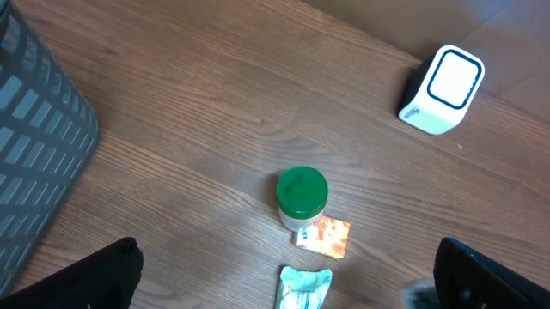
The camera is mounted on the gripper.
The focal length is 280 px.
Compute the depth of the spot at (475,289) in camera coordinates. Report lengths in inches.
Around 2.9 in

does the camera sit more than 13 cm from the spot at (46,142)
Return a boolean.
True

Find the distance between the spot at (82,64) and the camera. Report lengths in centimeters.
Around 43.1 cm

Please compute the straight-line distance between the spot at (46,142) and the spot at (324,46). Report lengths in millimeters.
Around 440 mm

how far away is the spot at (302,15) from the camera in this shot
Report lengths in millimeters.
Around 523 mm

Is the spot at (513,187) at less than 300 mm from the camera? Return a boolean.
False

